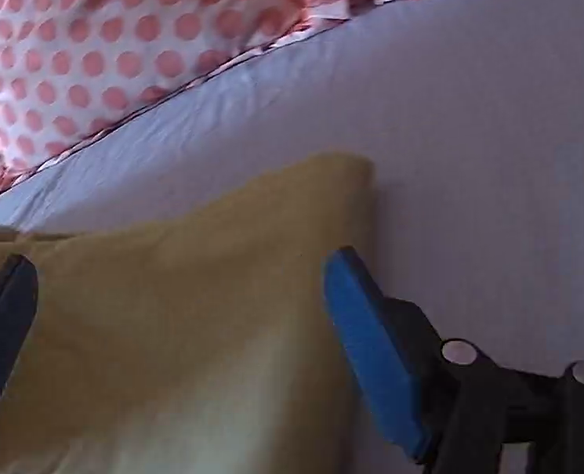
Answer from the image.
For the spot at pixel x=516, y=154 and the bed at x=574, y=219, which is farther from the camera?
spot at pixel x=516, y=154
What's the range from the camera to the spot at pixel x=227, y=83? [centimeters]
41.9
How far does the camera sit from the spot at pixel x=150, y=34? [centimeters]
42.3
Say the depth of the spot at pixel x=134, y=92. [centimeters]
44.9
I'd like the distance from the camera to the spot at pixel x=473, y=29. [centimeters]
27.6
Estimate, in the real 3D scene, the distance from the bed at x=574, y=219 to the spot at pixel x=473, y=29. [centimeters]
17.0
